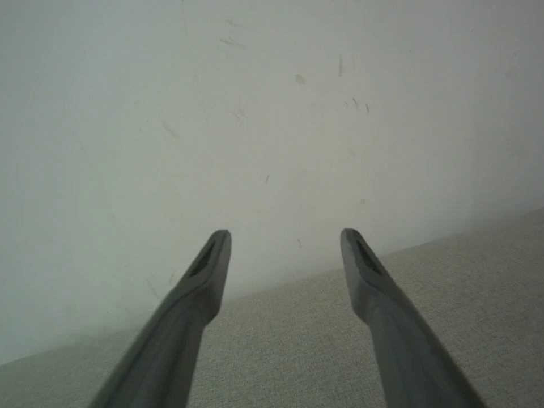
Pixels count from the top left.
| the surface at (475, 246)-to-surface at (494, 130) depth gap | 13.0 centimeters |
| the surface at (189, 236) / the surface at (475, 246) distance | 38.9 centimeters |
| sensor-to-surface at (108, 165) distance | 38.5 centimeters |
